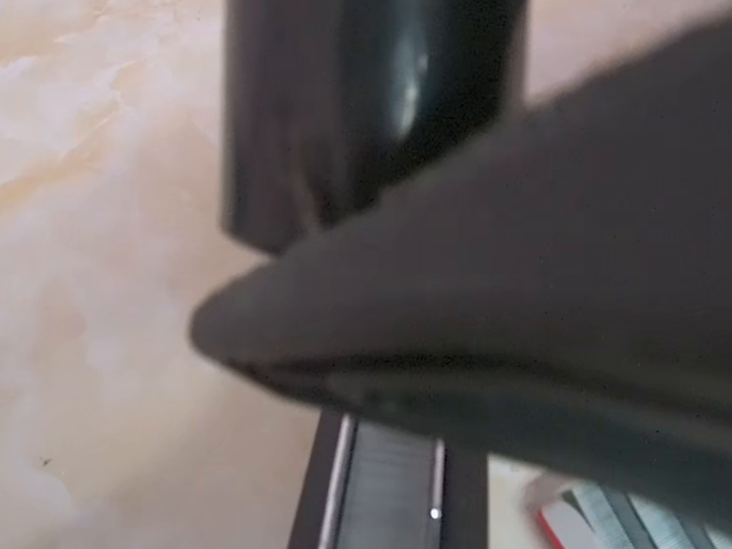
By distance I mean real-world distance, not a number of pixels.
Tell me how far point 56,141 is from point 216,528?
0.395 feet

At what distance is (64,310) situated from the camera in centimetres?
18.3

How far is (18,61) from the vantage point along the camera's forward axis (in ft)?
0.714

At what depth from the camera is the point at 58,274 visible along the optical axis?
187 millimetres

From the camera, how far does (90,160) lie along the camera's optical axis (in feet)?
0.668

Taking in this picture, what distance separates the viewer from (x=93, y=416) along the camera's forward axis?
172mm

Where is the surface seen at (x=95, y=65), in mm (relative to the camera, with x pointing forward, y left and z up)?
(219, 90, 66)

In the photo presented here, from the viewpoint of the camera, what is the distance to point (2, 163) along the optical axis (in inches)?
7.91

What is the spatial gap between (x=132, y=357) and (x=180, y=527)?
0.141 ft

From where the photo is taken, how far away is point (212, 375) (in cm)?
17.8

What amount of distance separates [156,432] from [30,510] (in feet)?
0.104

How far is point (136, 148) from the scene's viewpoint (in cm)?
20.6

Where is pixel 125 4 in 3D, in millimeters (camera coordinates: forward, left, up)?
(232, 85, 90)

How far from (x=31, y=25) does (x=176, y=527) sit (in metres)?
0.165

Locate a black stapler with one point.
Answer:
(366, 94)
